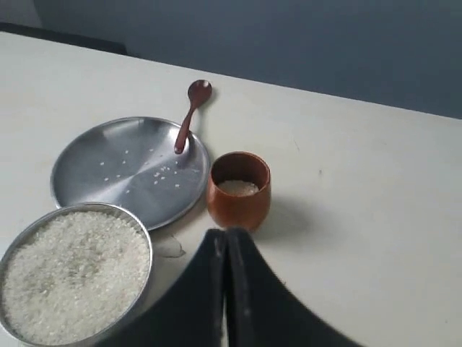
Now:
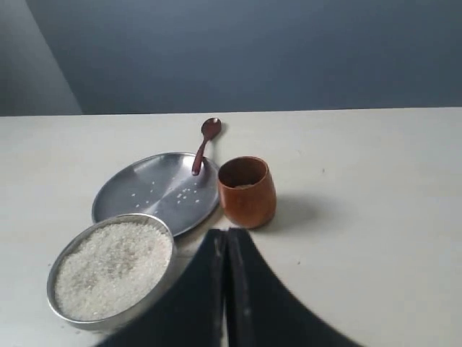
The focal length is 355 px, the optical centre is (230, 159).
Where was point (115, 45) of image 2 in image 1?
out of view
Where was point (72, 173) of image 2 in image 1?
[27, 119]
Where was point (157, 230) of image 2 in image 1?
[132, 227]
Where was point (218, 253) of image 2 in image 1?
on the gripper
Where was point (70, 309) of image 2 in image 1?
[20, 323]
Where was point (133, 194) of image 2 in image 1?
[101, 163]
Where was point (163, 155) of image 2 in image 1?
[141, 119]
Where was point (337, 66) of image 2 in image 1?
[343, 40]
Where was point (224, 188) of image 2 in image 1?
[218, 191]
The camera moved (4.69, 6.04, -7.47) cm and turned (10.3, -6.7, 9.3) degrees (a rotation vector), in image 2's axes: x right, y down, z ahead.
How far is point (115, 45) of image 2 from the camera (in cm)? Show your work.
Match in image 1: out of view, so can't triangulate
Estimated depth: about 102.7 cm
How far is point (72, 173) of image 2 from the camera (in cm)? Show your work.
Match in image 1: (27, 119)
Lens distortion: small
Without the rotation = (27, 119) rotated by (-10.3, 6.7, -9.3) degrees = (80, 212)
Disparity in y = 212 - 173 = 39 px
Pixels from centre = 212 - 159 = 53 px
Depth = (focal length * move down - pixels from centre * move ahead) / disparity = (355 * 6.04 - 53 * (-7.47)) / 39 = (2144.2 - (-395.91)) / 39 = 2540.11 / 39 = 65.1 cm
